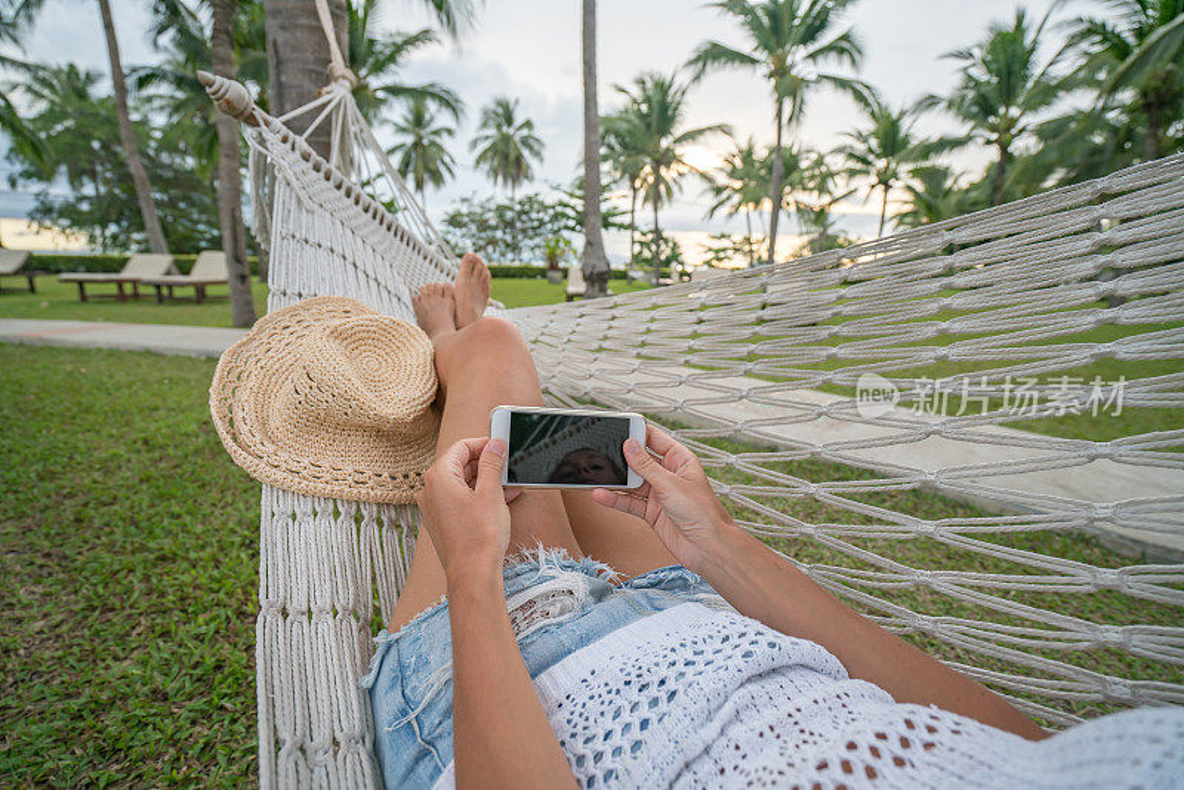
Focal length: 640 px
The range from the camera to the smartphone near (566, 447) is 0.603 m.
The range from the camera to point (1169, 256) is 0.640 m.
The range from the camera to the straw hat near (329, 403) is 0.801 m.
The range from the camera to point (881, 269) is 0.923 m.
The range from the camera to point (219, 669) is 0.893 m.
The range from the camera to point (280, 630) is 0.617 m.
